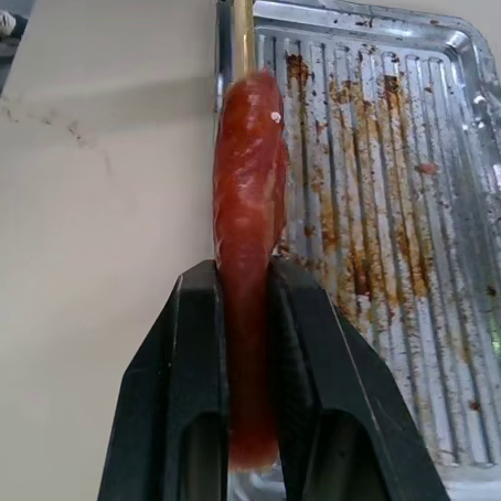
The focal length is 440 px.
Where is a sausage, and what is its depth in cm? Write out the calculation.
Position in the image: (249, 158)
Endpoints: (240, 469), (252, 74)
Size in the image = sqrt((252 - 240)^2 + (469 - 74)^2) = 395 px
True size ≈ 8.2 cm
Depth = focal length * true size / size in the image = 440 * 8.2 / 395 = 9.1 cm
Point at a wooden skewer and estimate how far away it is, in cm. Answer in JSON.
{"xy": [244, 16], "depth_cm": 11.5}
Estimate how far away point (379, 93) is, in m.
0.224
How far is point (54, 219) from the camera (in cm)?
16.9
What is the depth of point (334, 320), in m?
0.070
